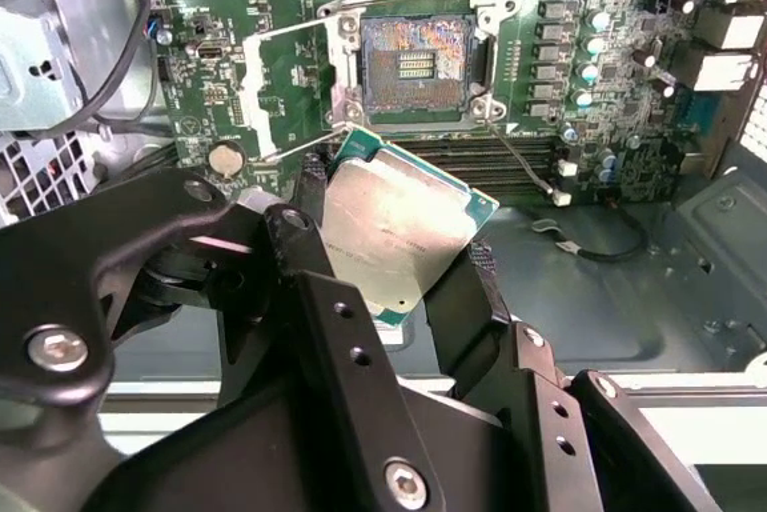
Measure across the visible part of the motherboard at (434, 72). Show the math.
True size ~ 30.5 cm
Endpoints: (159, 72), (755, 72)
Size in pixels = 755 - 159 = 596 px
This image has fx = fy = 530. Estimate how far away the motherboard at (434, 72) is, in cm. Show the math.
Distance = focal length * true size / size in pixels = 530 * 30.5 / 596 = 27.1 cm
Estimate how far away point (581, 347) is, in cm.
24.4
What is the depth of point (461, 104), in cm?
29.5
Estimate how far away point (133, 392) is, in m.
0.22
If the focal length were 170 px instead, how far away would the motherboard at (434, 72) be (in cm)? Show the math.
Distance = focal length * true size / size in pixels = 170 * 30.5 / 596 = 8.7 cm
